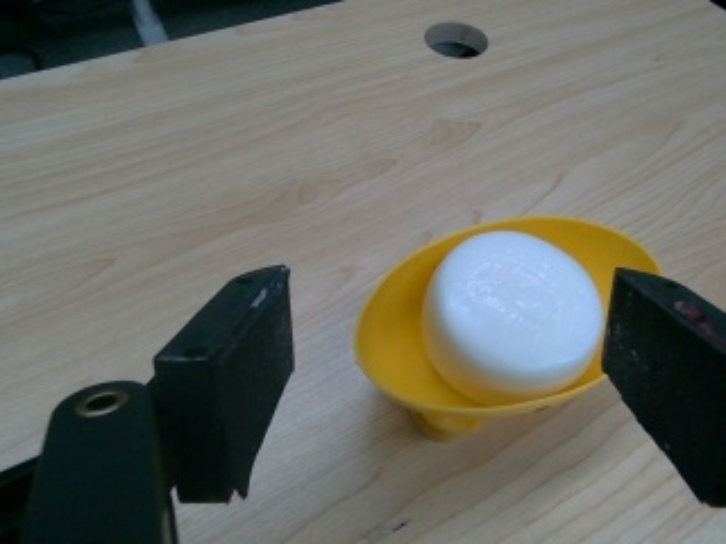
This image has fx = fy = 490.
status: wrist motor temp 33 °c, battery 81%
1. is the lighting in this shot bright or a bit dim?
a bit dim, but clear enough
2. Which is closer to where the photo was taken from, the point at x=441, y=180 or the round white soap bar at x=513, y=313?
round white soap bar at x=513, y=313
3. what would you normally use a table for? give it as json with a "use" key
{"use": "a flat surface to work at or put things on"}
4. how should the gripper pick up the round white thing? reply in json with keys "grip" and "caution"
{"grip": "close gently on opposite sides", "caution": "it's smooth and could slip, so don't squeeze too hard"}
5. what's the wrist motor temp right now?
33 °c
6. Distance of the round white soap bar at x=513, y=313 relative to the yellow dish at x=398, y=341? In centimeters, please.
5
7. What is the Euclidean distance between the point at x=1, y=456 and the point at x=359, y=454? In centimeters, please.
14
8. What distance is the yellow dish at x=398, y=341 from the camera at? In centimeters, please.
19
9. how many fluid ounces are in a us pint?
there are 16 us fluid ounces in a us pint.
